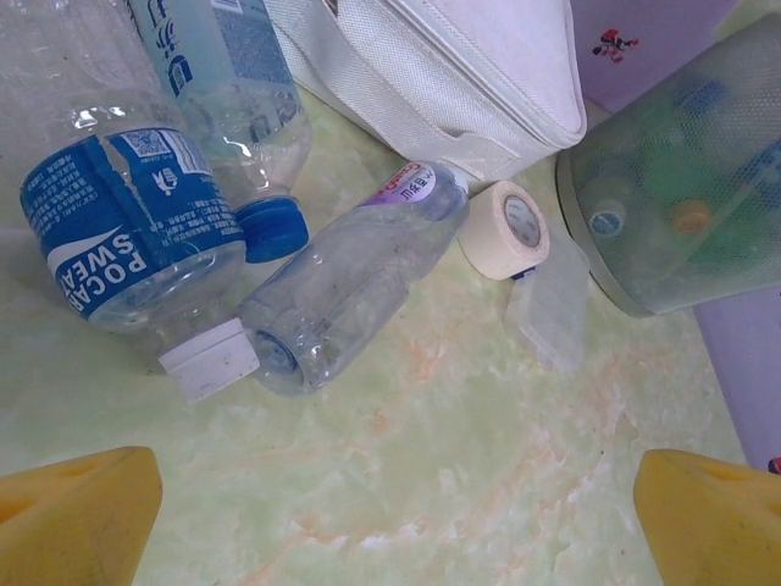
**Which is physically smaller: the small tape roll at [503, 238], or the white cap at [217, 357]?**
The white cap

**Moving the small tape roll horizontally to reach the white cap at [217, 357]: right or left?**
Left

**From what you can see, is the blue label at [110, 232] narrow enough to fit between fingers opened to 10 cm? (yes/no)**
Yes

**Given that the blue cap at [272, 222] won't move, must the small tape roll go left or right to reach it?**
Left

